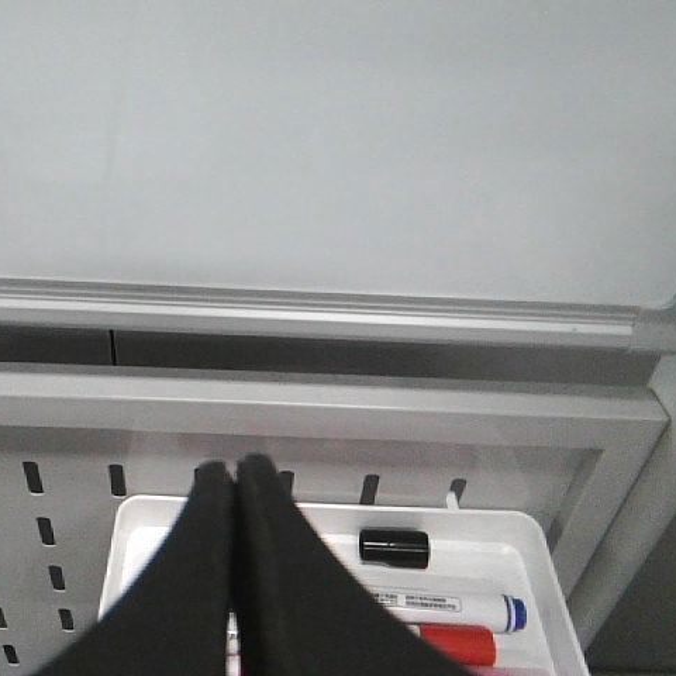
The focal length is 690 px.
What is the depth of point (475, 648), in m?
0.292
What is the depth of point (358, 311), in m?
0.260
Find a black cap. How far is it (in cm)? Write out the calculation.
Location: (400, 548)
Edges: (360, 544), (429, 550)
Size in the image = sqrt((429 - 360)^2 + (550 - 544)^2) = 69 px
Physical size ≈ 3.2 cm
Distance = focal length * physical size / size in the image = 690 * 3.2 / 69 = 32.0 cm
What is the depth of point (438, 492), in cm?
33.9
